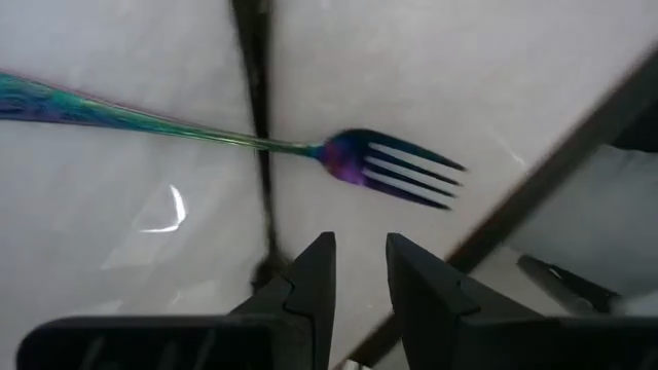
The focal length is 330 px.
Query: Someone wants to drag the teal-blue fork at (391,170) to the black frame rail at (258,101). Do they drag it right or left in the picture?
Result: Left.
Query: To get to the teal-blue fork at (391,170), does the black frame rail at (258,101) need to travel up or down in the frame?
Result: Down.
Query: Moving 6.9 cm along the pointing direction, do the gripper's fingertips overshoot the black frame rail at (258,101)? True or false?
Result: True.
